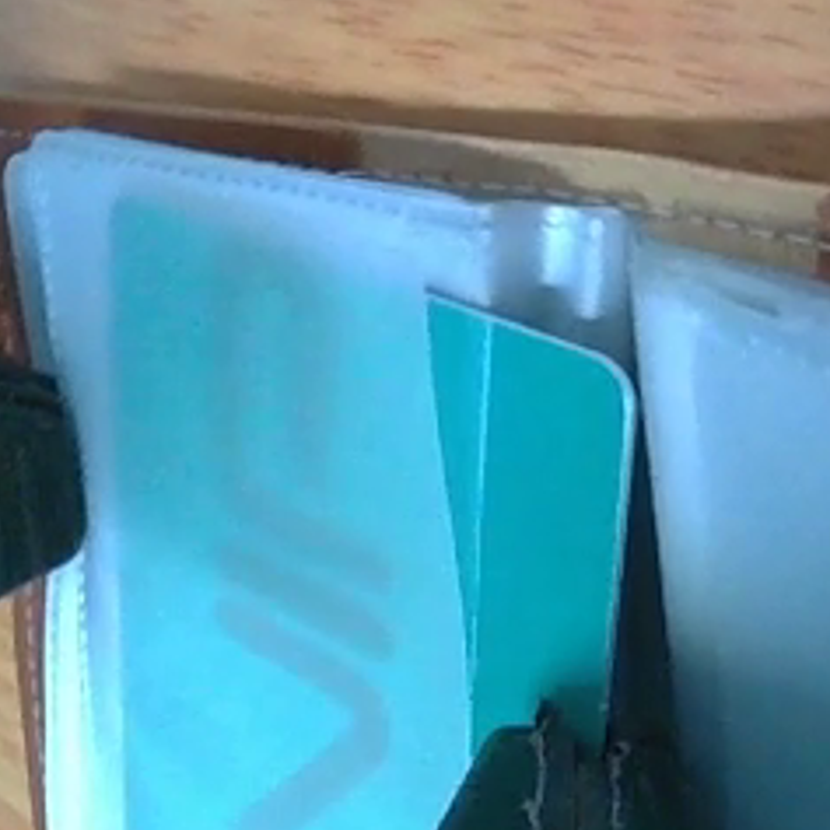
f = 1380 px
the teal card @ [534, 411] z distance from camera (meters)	0.087
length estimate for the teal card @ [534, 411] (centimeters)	2.5
